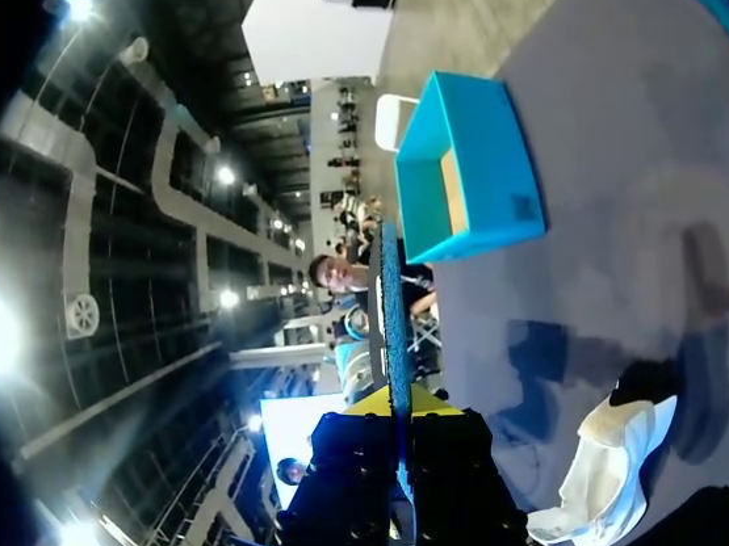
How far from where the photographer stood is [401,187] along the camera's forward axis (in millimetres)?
712

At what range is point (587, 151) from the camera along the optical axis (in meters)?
0.241

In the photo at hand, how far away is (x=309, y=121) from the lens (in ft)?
22.933

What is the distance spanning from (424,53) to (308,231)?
627.9 cm

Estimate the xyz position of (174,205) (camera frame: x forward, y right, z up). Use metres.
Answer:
(5.162, -4.463, 1.576)

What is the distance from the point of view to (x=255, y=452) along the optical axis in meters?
6.329

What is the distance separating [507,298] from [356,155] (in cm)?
762.8

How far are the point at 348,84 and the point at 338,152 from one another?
1.994 metres

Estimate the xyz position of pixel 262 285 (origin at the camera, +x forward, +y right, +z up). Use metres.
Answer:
(7.939, -3.099, -0.348)

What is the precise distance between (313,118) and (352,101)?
115.7cm

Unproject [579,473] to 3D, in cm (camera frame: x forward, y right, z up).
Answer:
(17.3, 23.0, -22.5)

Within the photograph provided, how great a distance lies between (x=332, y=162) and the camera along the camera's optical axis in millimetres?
7297

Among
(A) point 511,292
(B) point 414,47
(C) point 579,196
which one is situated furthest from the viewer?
(B) point 414,47

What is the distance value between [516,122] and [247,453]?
28.501 feet

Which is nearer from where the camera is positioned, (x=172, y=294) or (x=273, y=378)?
(x=172, y=294)

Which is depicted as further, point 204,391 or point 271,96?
point 271,96

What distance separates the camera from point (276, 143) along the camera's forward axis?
24.237ft

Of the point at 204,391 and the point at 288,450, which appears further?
the point at 204,391

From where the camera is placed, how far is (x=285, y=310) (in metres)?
7.879

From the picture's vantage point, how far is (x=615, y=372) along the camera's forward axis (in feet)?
0.728

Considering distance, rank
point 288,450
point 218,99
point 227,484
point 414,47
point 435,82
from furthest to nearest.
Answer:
point 218,99 > point 227,484 > point 414,47 > point 288,450 > point 435,82

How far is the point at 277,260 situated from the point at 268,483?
6.710 metres

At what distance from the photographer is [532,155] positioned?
355 mm
